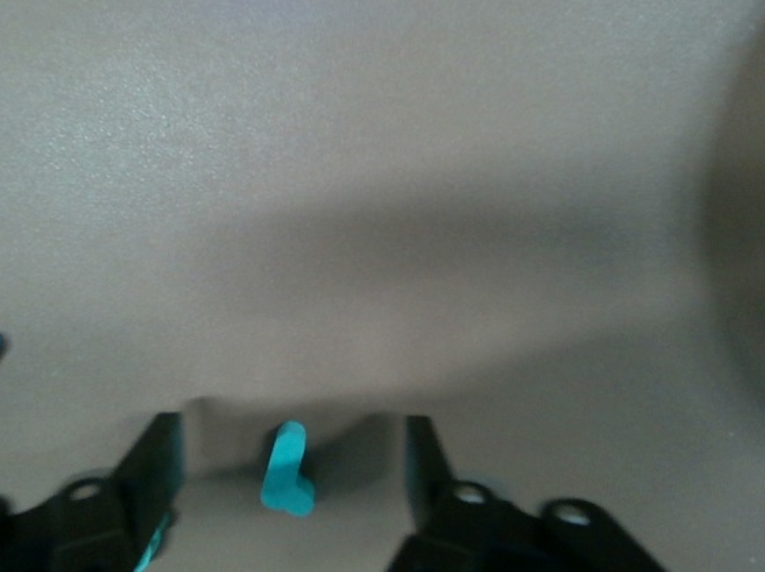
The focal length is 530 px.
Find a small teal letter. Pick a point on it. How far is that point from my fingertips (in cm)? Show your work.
Where the fingertips would meet: pixel (297, 439), depth: about 16.4 cm
Small teal letter: pixel (287, 471), depth: about 15.7 cm
Forward = object depth - fingertip depth = 15.7 - 16.4 = -0.7 cm
Right of the fingertips: about -0.3 cm
Down from the fingertips: about 0.7 cm
Distance = sqrt(forward^2 + right^2 + down^2) = sqrt((-0.7)^2 + (-0.3)^2 + 0.7^2) = 1.0 cm
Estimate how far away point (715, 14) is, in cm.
14.6
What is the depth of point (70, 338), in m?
0.162
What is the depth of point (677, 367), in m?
0.158
